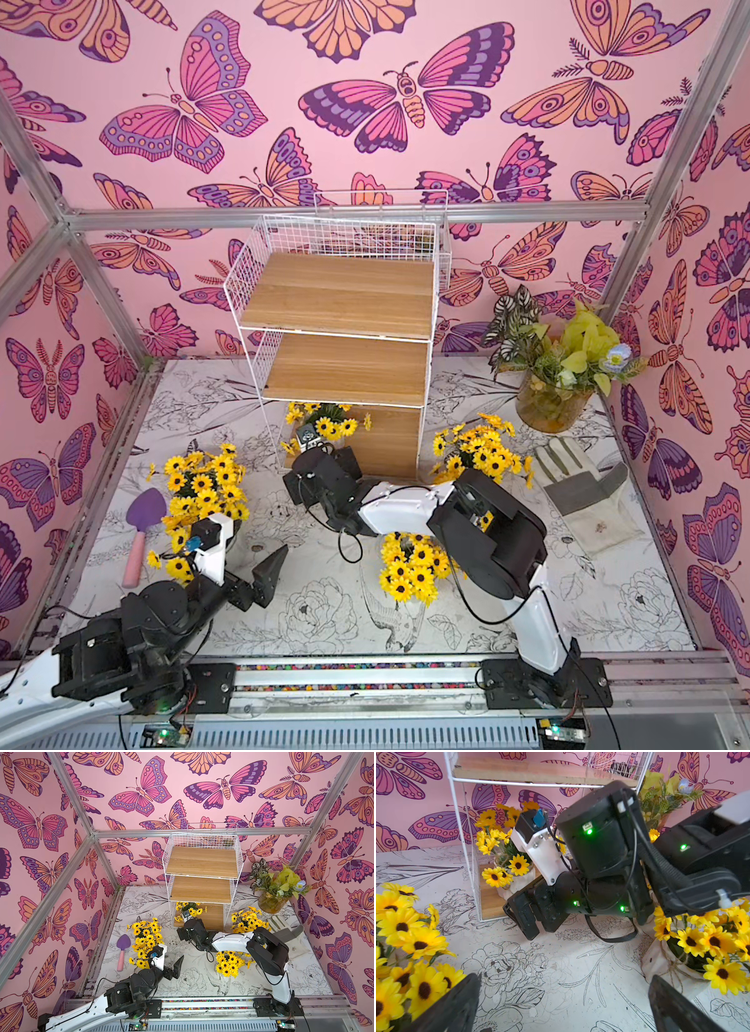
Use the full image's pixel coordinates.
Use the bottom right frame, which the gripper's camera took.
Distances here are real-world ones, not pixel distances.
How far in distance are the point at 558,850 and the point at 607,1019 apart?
0.789 feet

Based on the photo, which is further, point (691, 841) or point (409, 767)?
point (409, 767)

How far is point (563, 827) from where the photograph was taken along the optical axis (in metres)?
0.140

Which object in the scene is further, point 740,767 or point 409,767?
point 740,767

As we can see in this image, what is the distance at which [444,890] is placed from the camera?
0.402 meters

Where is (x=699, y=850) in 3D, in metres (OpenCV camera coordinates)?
(0.108, -0.031, 0.132)

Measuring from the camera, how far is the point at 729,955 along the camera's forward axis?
0.194 metres

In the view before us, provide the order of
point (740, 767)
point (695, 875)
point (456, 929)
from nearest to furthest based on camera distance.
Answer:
point (695, 875) → point (456, 929) → point (740, 767)

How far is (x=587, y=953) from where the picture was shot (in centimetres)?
32.7

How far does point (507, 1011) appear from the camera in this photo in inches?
9.63

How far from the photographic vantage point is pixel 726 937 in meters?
0.191

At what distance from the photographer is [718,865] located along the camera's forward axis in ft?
0.426

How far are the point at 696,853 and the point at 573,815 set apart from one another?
101 mm

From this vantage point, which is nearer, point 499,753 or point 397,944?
point 397,944

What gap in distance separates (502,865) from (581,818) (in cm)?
22.8

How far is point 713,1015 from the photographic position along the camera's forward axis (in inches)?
10.83

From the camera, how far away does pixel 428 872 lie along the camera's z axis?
44.3 centimetres

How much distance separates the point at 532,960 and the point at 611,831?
0.821 feet

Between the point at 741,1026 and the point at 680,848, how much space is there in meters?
0.319

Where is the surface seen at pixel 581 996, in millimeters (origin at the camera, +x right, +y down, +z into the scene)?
(29, 154, 271)

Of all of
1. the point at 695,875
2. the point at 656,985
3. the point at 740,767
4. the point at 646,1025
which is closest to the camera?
the point at 656,985

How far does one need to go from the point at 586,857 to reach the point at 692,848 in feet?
0.282

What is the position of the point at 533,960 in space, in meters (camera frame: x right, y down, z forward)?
(-0.051, 0.113, 0.304)
